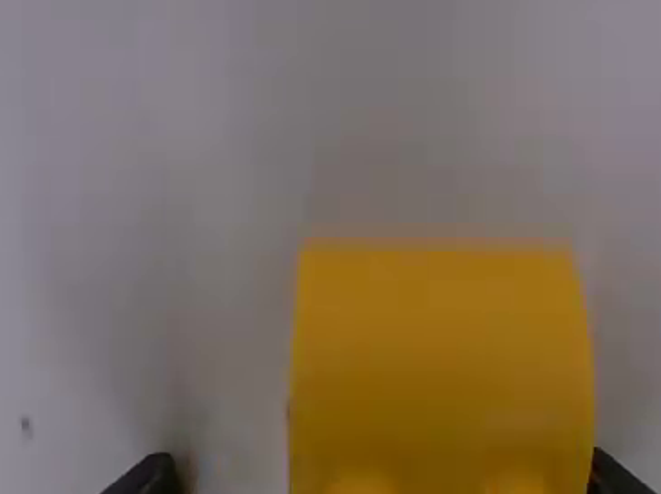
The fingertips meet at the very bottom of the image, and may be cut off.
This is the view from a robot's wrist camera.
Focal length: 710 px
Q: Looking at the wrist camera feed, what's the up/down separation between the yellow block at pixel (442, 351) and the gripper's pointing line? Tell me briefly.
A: Approximately 1.2 inches up.
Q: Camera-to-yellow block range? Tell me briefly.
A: 2.9 inches, roughly.
